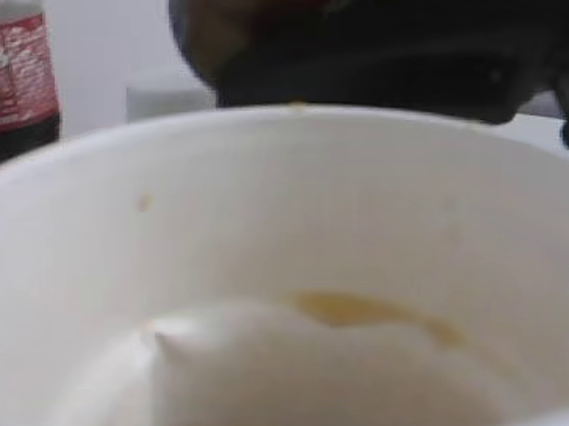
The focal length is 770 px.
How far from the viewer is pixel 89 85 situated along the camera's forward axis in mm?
521

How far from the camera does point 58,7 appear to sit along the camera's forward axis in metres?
0.482

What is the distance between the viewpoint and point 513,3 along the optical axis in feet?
0.494

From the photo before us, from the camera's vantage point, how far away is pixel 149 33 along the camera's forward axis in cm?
54.9

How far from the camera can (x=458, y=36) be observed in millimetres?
151

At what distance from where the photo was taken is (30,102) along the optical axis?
0.341m

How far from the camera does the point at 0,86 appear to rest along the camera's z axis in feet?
1.077

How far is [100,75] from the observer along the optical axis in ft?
1.729
